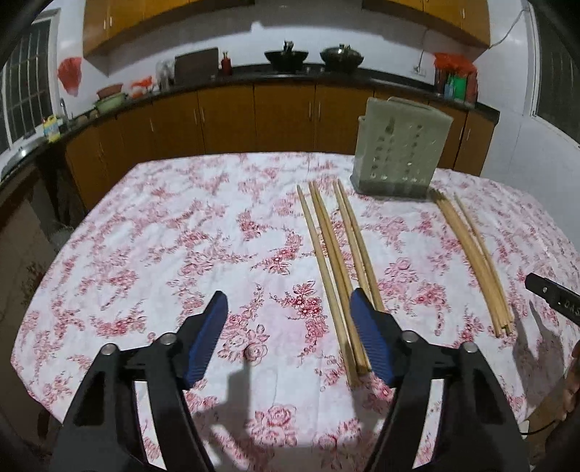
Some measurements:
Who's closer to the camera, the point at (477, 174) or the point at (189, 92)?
The point at (189, 92).
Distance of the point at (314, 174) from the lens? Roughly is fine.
36 centimetres.
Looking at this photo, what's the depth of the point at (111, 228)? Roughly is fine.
26 centimetres.
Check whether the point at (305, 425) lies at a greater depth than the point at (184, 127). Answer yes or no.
No.
